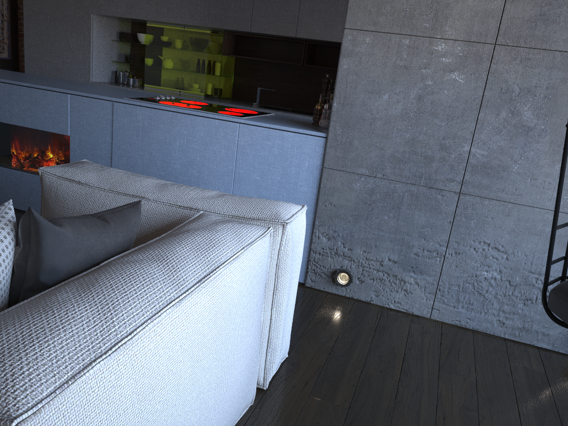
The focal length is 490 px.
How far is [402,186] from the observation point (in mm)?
2402

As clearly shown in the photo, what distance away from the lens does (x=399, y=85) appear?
7.54 feet

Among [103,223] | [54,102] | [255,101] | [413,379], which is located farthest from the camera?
[255,101]

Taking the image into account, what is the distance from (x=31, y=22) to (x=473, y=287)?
560 cm

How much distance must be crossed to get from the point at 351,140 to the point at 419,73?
44 cm

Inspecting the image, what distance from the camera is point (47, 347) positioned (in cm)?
78

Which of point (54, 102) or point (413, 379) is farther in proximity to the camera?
point (54, 102)

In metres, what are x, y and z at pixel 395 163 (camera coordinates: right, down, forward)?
(0.54, -0.26, 2.39)

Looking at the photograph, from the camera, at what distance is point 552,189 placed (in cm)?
219

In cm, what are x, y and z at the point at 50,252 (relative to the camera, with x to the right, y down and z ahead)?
(-51, 8, 107)

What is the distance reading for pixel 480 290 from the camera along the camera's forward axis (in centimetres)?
240

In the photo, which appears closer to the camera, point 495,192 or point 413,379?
point 413,379

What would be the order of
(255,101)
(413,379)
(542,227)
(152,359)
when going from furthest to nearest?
(255,101) > (542,227) > (413,379) > (152,359)

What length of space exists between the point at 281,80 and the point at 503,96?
144 inches

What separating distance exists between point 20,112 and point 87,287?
2.54m

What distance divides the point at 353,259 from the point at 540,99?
114 centimetres

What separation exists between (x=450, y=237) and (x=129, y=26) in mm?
5079

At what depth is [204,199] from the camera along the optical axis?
175cm

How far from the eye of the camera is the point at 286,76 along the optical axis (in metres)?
5.52

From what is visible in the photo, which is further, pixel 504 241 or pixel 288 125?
pixel 288 125

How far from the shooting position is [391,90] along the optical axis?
7.59 feet

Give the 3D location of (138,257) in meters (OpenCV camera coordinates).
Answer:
(-0.35, 0.10, 1.19)

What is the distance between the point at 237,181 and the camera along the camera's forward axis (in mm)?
2694
